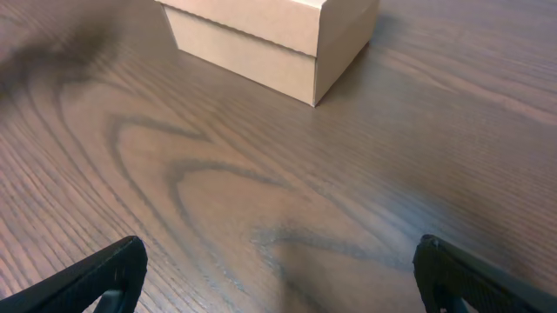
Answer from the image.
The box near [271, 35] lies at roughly 0.232 meters from the camera.
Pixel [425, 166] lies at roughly 0.231 meters from the camera.
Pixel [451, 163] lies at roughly 0.231 meters from the camera.
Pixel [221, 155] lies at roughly 0.251 meters from the camera.
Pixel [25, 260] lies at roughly 0.208 meters from the camera.
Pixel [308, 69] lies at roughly 0.240 meters from the camera.
